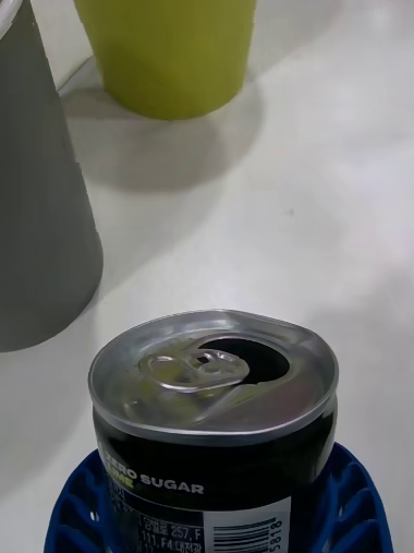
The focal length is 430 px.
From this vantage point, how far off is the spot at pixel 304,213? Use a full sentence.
From where the picture was taken, the spot at pixel 304,213 is about 0.401 m away.

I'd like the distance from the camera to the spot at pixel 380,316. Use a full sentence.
In this image, the depth of the spot at pixel 380,316 is roughly 0.351 m.

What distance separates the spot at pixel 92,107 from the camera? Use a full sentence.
The z-distance from the camera to the spot at pixel 92,107 is 0.470 m.

